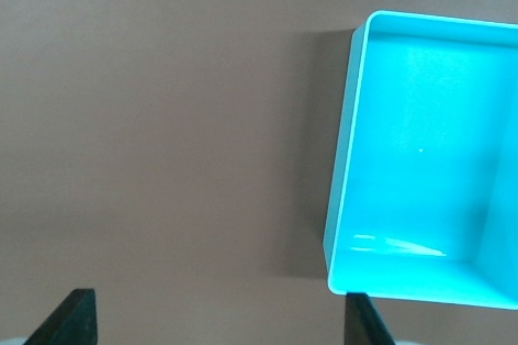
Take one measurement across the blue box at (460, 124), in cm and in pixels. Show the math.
True size ~ 32.0 cm
Endpoints: (436, 301), (475, 20)
Size in pixels = sqrt((475 - 436)**2 + (301 - 20)**2) = 284 px
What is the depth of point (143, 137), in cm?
55.4
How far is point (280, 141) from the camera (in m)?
0.556
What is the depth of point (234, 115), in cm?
54.9
